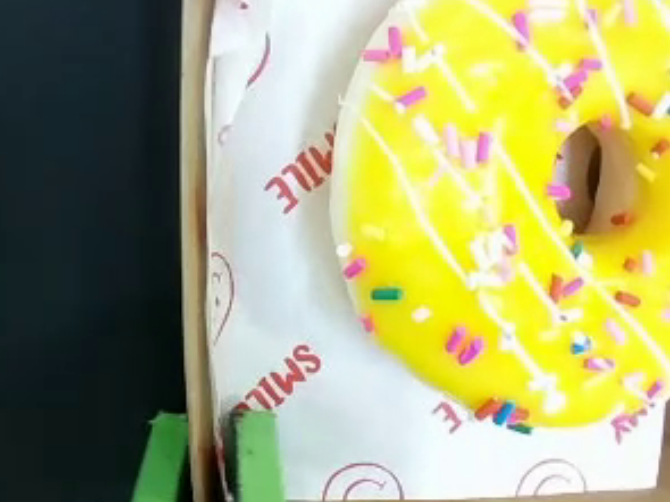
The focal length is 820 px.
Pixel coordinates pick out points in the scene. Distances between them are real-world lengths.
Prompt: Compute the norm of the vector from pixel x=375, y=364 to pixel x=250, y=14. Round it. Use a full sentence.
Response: Pixel x=375, y=364 and pixel x=250, y=14 are 3 in apart.

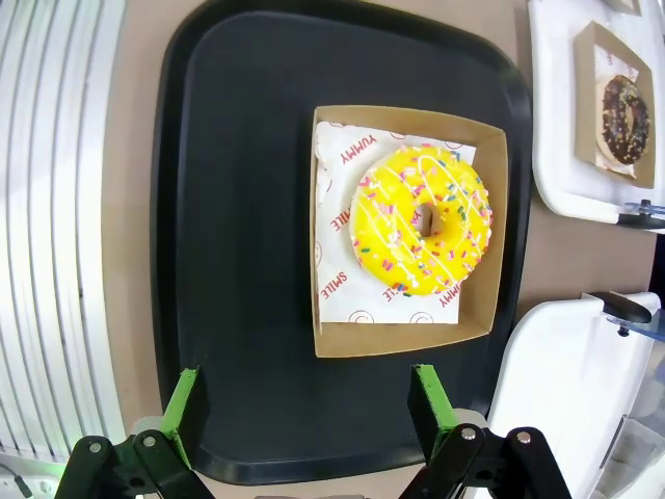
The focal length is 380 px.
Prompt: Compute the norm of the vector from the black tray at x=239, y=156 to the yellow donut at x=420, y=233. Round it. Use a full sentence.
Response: The black tray at x=239, y=156 and the yellow donut at x=420, y=233 are 5 in apart.

